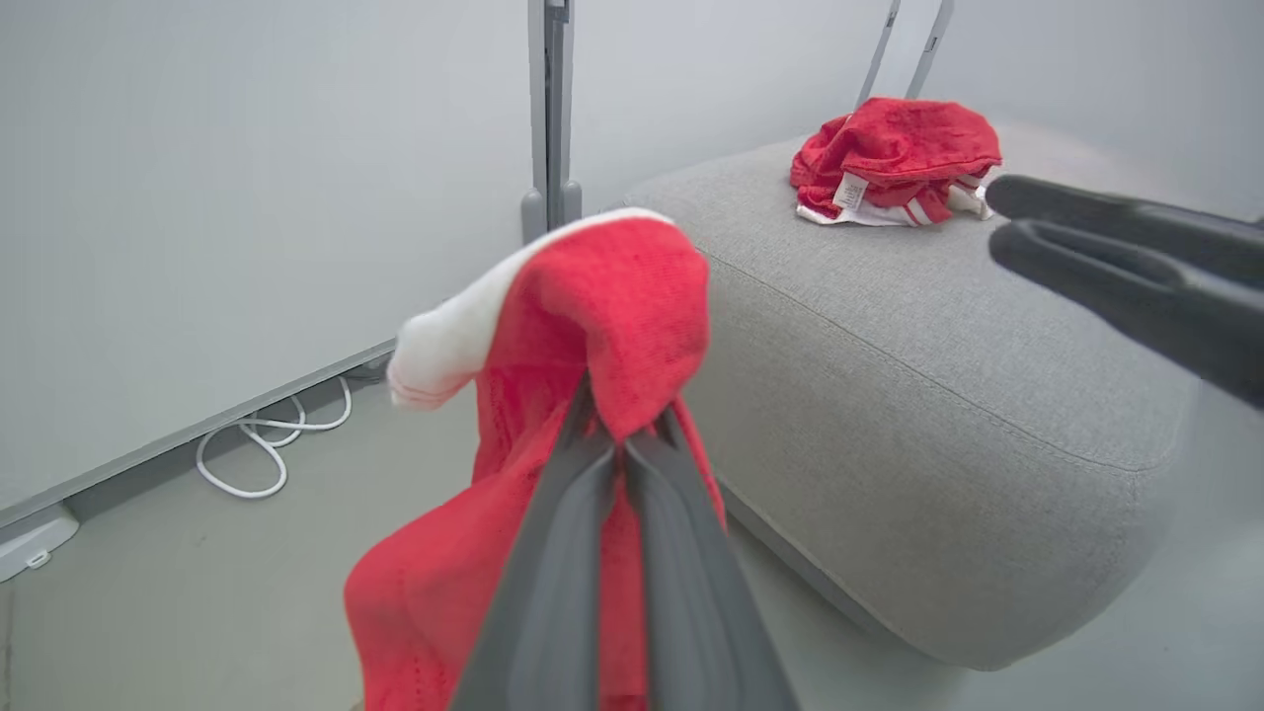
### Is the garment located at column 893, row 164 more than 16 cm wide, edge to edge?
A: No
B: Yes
A

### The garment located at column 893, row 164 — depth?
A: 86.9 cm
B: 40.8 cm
B

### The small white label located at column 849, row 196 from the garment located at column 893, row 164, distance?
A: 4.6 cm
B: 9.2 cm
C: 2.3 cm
A

